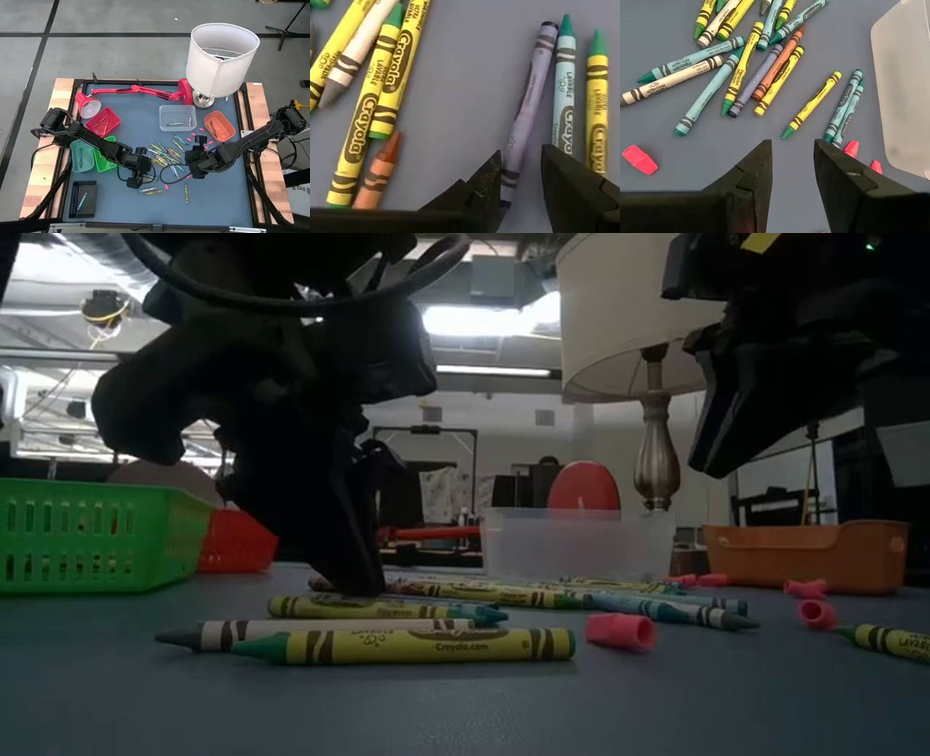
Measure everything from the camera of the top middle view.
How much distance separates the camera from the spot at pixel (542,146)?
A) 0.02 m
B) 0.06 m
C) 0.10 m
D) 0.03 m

C

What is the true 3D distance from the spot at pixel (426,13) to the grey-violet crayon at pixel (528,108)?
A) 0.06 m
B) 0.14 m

A

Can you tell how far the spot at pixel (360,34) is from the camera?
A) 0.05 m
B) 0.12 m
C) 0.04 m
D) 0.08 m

B

